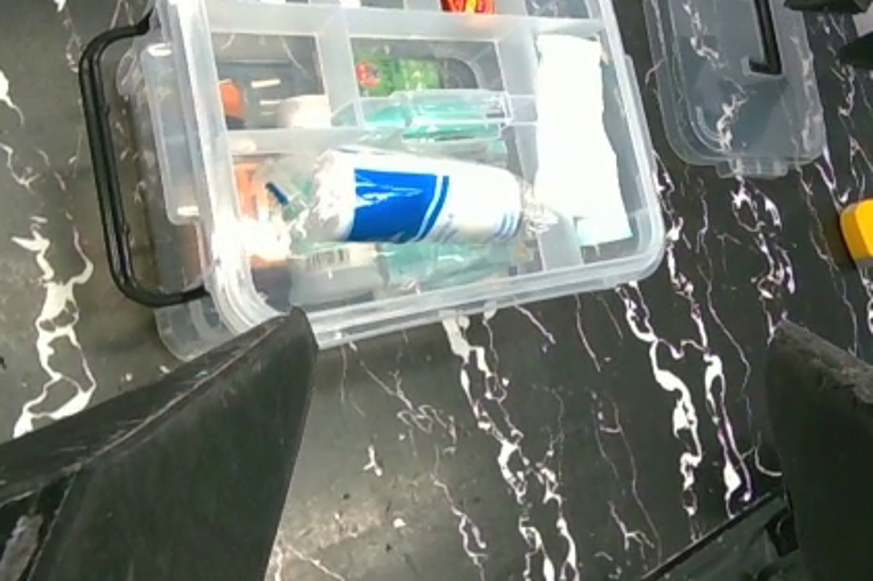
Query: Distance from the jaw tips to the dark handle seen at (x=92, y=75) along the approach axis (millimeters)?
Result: 158 mm
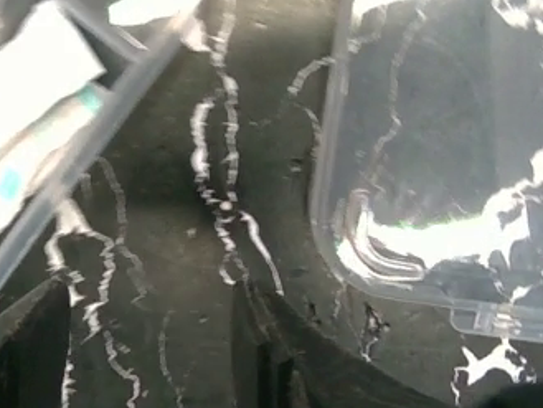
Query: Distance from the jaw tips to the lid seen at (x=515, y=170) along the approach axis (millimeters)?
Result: 62 mm
